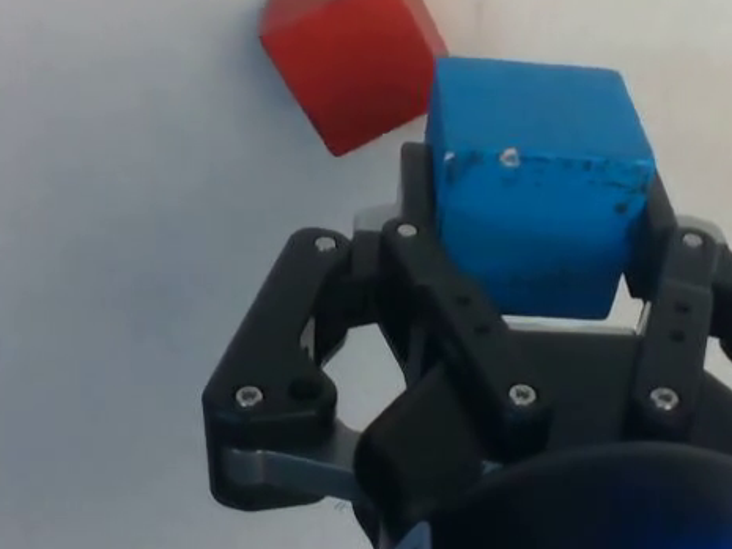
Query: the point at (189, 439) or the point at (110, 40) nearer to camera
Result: the point at (110, 40)
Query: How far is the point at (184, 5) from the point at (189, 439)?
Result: 21.6cm
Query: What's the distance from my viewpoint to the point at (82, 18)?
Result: 37.0cm
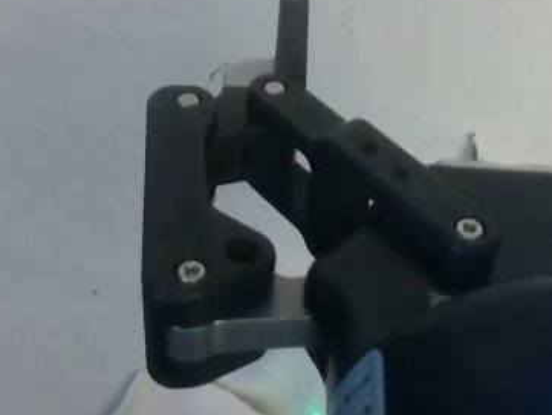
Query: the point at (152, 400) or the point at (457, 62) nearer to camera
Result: the point at (457, 62)
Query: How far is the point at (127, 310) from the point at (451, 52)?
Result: 30.6cm
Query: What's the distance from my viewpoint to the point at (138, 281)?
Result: 65.3cm
